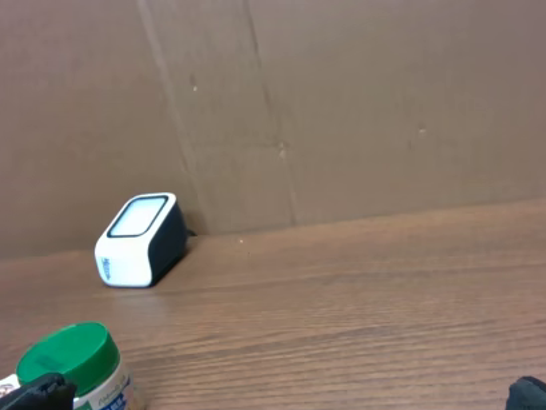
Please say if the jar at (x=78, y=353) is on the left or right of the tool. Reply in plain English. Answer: To line up with the jar, the gripper must shift left.
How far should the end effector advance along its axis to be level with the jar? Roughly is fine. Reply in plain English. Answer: The approach-axis offset between the TCP and the jar is 177 mm.
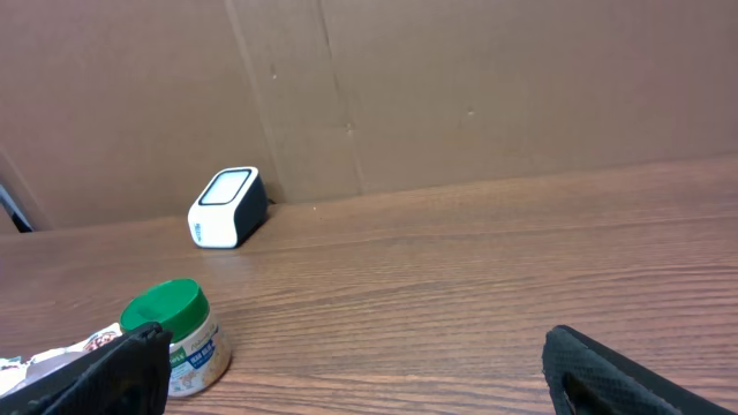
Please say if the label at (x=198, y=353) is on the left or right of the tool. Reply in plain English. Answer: To line up with the label at (x=198, y=353), the gripper must shift left.
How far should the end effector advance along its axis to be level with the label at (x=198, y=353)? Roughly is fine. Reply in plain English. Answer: The approach-axis offset between the TCP and the label at (x=198, y=353) is 164 mm.
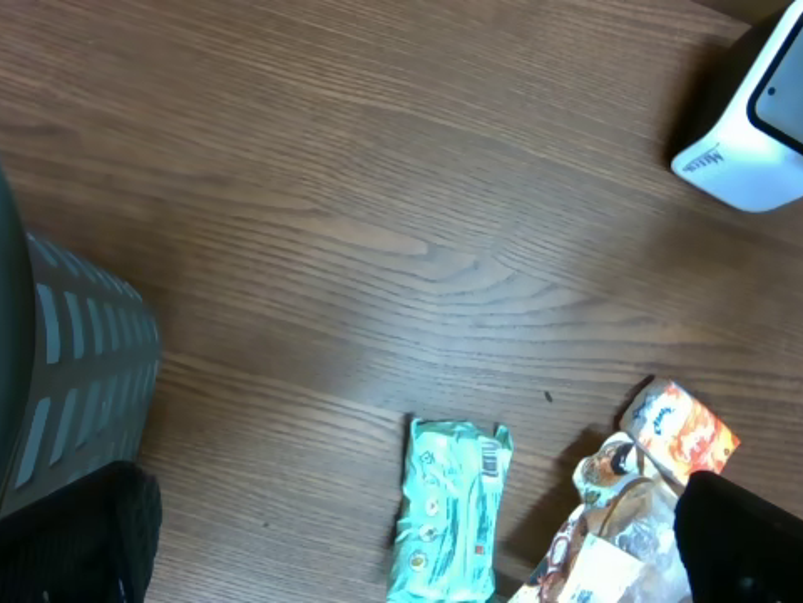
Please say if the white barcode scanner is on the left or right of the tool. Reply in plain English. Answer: To line up with the white barcode scanner, the gripper must shift right.
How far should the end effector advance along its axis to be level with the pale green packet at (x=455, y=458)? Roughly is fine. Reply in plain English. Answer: The approach-axis offset between the TCP and the pale green packet is 214 mm.
